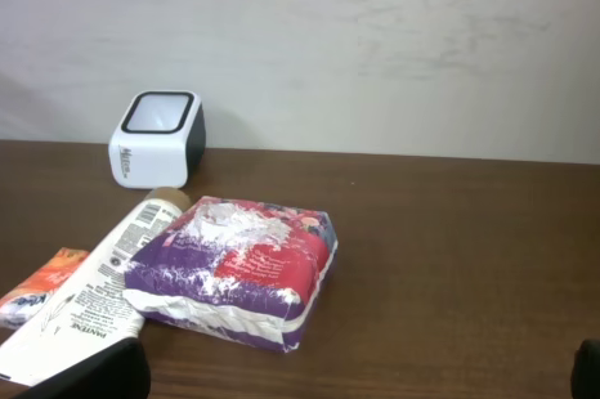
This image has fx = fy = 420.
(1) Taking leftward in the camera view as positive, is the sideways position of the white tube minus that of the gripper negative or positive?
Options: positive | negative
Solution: positive
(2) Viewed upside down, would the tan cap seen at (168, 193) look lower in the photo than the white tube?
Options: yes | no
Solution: yes
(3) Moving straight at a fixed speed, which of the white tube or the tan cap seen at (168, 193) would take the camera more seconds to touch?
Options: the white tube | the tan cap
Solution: the tan cap
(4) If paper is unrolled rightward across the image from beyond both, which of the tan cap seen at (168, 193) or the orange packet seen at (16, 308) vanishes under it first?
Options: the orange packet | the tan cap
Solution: the orange packet
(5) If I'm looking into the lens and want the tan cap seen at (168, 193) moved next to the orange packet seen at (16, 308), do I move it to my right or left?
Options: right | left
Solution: right
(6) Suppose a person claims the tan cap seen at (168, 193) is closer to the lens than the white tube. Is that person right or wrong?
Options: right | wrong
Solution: wrong
